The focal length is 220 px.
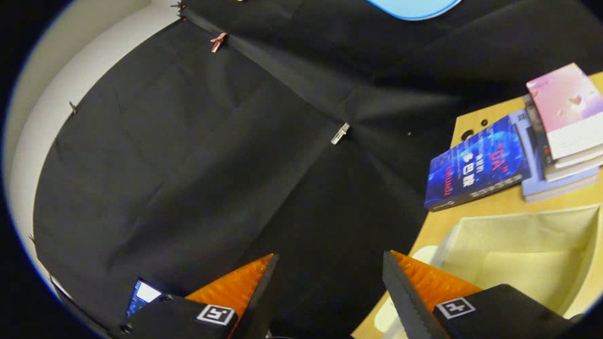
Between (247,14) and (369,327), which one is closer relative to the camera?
(369,327)

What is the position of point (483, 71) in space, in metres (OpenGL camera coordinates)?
(0.496, 0.321, -0.411)

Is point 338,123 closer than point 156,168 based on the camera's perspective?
No

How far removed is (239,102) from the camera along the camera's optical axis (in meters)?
0.829

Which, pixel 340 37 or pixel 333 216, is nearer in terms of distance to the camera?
pixel 340 37

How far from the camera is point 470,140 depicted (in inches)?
16.27

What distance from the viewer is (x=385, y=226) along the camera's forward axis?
2.736 feet

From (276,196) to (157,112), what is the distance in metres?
0.625

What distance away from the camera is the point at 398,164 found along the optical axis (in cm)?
88.2

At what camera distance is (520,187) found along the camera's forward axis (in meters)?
0.259

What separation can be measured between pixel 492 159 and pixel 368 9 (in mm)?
547

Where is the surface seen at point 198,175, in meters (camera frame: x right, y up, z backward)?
(-0.369, -0.026, -0.743)

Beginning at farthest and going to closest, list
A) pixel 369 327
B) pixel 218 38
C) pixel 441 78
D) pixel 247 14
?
1. pixel 218 38
2. pixel 247 14
3. pixel 441 78
4. pixel 369 327

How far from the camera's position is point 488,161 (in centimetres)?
32.9

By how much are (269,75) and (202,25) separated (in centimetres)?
53.6

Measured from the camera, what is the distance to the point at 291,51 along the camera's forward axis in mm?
764

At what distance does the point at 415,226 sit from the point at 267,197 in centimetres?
64.3

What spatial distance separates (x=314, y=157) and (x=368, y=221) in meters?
0.358

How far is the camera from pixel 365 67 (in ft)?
2.206

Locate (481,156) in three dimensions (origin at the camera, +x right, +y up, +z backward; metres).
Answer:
(0.370, 0.030, -0.353)

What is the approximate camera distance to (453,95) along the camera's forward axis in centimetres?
56.5

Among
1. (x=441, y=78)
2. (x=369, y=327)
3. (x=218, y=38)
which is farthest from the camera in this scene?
(x=218, y=38)

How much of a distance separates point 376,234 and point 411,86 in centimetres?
65.1
